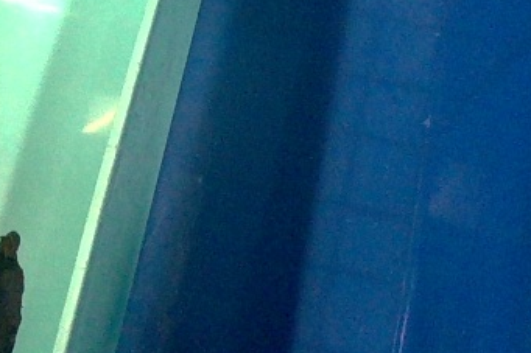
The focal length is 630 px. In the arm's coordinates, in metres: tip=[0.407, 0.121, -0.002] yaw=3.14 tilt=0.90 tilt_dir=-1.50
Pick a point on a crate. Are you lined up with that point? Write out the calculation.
Crate: pixel (416, 129)
Going straight down, the gripper lands at: (279, 328)
Gap right in the image ≈ 0.061 m
Gap up in the image ≈ 0.083 m
Image right, in the arm's axes = (cos(yaw), sin(yaw)) = (cos(3.14), sin(3.14)) = (-1.000, 0.002)
Image up, in the arm's axes = (-sin(yaw), cos(yaw)) = (-0.002, -1.000)
Move = gap right × image right + gap up × image up = 0.061 × (-1.000, 0.002) + 0.083 × (-0.002, -1.000) = (-0.061, -0.083) m
Target = tip + move = (0.407, 0.121) + (-0.061, -0.083) = (0.346, 0.038) m
Length of the move = √((-0.061)² + (-0.083)²) = 0.103 m
Lined up (within 0.02 m)? 0.103 ≥ 0.02, so no
